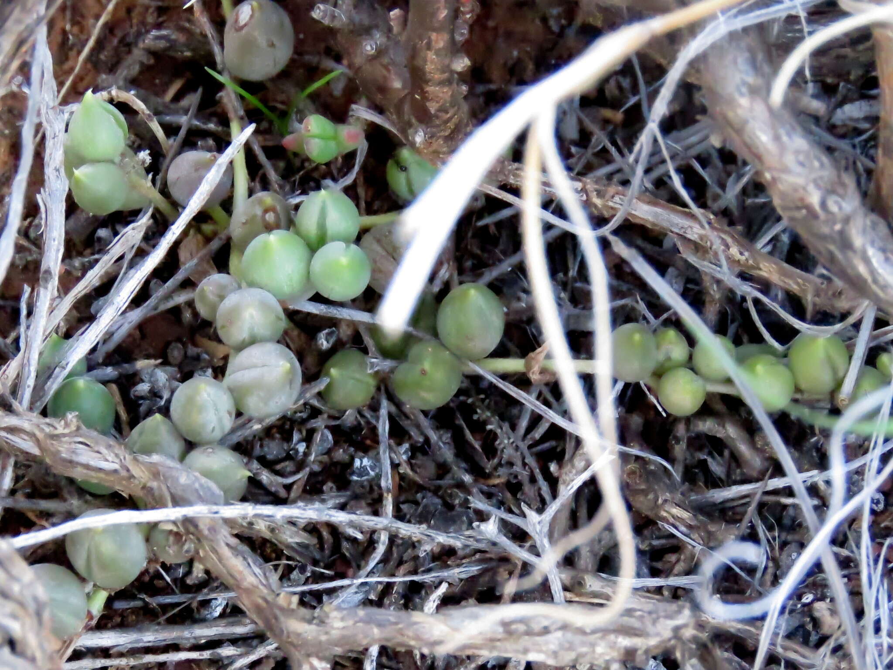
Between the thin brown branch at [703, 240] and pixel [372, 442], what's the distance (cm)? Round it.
4 cm.
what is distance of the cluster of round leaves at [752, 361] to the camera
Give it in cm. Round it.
13 cm.
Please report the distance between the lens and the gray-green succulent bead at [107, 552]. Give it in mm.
108 mm.
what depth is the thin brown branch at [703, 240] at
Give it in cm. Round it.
12 cm.
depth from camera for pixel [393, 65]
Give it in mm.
125 mm.
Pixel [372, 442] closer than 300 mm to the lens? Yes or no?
Yes.
